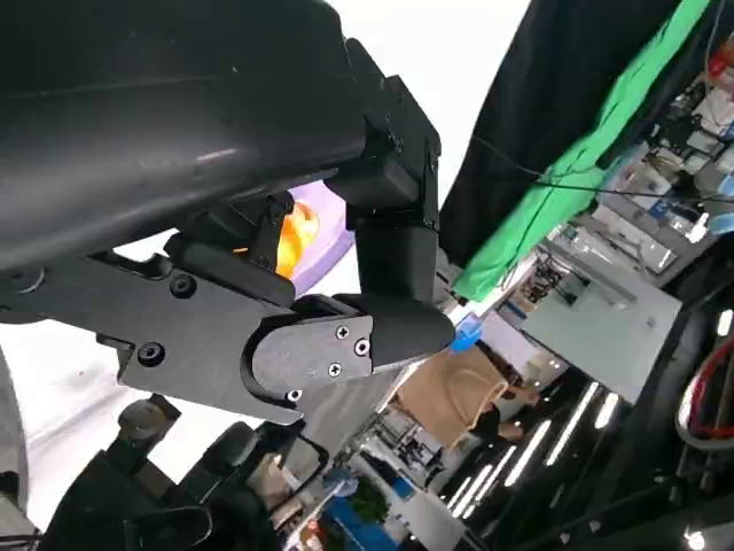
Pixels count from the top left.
[request] I'd like to know the distance between pixel 440,17 and pixel 635,527. In feet, please.
[reply] 11.5 feet
[request] Pixel 635,527 or pixel 104,420: which one is farther away from the camera?
[reply] pixel 635,527
[request] how far away is pixel 559,451 from the camera in this shot
In feet, please.
[reply] 13.2 feet
[request] If I drew a straight line from pixel 621,510 to pixel 559,451, how long would it be, in feet?
[reply] 3.1 feet
